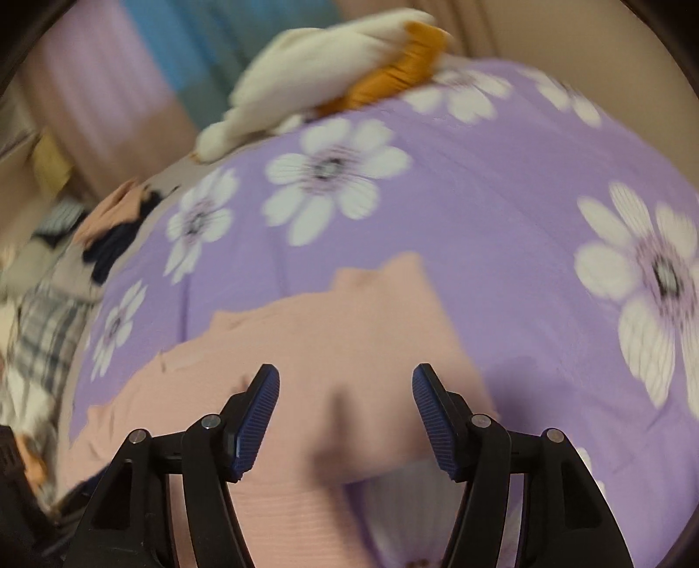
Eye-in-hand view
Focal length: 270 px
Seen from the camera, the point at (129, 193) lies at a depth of 55.7 cm.
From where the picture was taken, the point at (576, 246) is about 17.7 cm away.
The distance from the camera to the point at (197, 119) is 93.0 cm.
